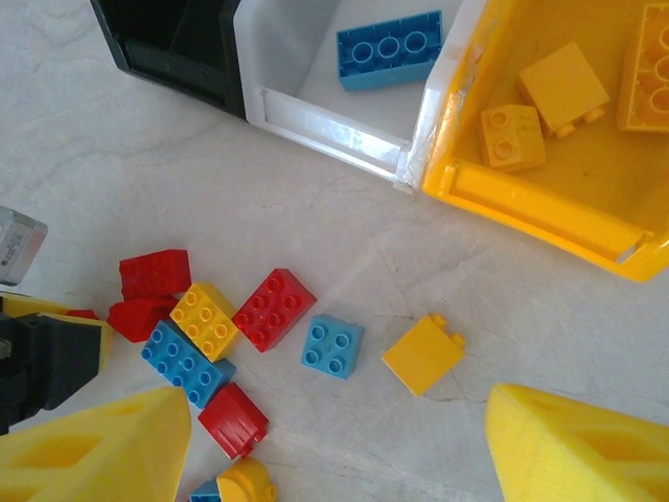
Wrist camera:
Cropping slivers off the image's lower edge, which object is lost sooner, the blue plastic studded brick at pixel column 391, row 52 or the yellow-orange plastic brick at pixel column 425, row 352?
The yellow-orange plastic brick.
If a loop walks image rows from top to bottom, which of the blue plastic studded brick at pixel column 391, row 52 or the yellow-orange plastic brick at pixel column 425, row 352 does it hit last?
The yellow-orange plastic brick.
